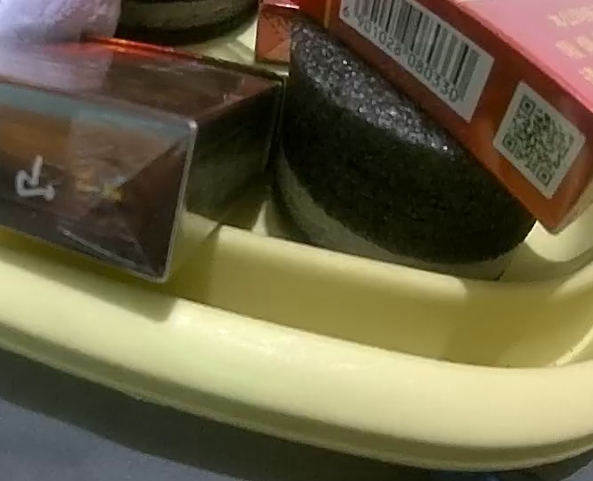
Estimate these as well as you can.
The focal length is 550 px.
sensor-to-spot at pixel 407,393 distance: 3 in
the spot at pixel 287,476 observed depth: 4 in
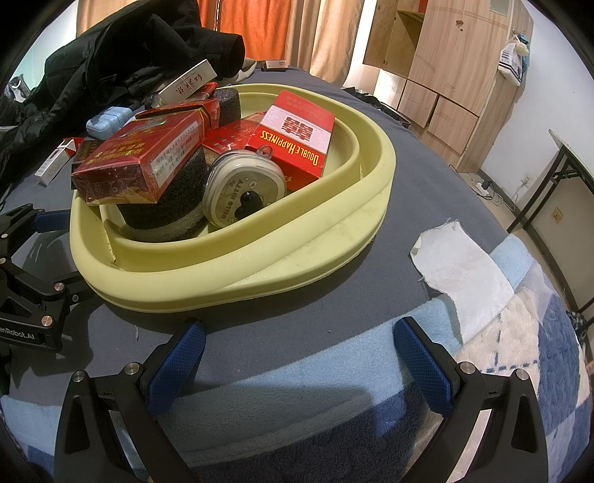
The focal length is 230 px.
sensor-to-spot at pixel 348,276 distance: 5 in
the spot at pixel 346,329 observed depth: 5 in
